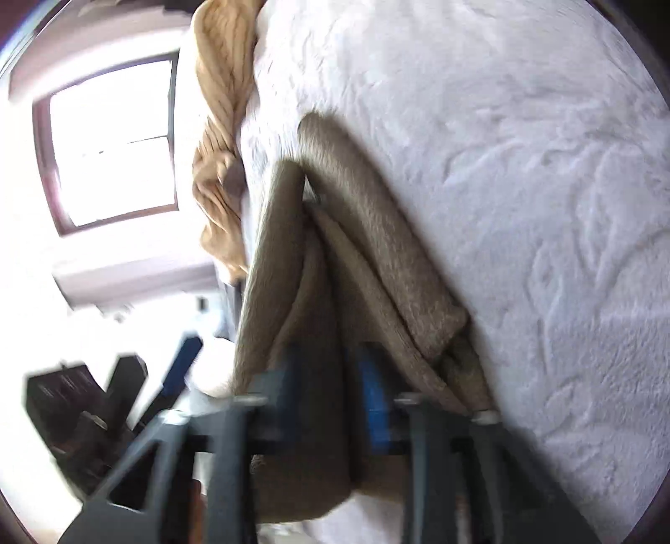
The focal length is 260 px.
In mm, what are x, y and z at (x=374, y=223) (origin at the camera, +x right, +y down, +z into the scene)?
(18, -25, 99)

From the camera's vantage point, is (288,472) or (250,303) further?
(250,303)

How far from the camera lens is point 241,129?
1.178 feet

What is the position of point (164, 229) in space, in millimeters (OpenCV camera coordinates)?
(-1410, -484, 1848)

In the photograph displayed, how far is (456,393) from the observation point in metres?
0.077

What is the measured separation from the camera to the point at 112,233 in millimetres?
1593

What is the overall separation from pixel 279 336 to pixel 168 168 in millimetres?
2201

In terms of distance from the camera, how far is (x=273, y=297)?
0.113 metres

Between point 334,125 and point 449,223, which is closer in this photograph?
point 449,223

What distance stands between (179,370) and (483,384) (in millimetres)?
215

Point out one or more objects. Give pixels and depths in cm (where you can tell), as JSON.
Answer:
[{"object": "bright window", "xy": [113, 142]}, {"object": "sweater", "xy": [369, 234], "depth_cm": 10.4}]

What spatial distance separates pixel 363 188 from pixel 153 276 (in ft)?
8.118

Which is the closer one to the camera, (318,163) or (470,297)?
(470,297)

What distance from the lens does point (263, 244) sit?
0.121m

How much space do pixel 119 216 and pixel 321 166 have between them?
2.403 m

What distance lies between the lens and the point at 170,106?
1.215 meters

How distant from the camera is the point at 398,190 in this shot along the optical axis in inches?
3.60

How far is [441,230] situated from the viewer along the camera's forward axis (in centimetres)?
7.5
